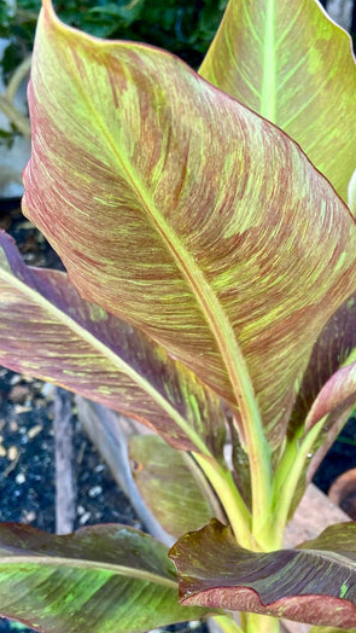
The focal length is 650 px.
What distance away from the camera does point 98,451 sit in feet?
6.84

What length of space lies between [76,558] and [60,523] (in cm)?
92

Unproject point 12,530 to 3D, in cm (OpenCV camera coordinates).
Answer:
(-20, 25, 76)

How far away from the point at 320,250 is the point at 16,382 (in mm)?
2125

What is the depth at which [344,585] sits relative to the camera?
0.50 meters

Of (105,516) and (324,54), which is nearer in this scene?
(324,54)

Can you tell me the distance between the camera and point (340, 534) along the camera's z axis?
683 millimetres

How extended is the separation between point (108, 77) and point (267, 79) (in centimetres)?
44

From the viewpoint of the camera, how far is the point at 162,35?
2.13 metres

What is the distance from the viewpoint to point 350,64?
722mm

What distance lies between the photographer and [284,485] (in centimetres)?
75

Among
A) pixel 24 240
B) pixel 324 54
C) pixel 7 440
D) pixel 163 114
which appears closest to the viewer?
pixel 163 114

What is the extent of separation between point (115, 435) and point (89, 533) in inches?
37.0

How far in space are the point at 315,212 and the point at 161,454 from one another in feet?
2.17

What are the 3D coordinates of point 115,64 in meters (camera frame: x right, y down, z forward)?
(-0.03, -0.14, 0.38)

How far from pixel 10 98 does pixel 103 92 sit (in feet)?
8.35

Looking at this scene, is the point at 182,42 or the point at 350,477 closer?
the point at 350,477

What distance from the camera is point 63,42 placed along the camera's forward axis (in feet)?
1.23

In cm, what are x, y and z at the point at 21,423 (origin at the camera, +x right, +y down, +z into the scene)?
(-54, 37, 223)

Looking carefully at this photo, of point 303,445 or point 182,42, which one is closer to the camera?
point 303,445

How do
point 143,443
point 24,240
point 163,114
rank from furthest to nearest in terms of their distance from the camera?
point 24,240 > point 143,443 > point 163,114

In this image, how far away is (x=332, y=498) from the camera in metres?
1.44

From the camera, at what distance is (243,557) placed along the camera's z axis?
0.63 metres
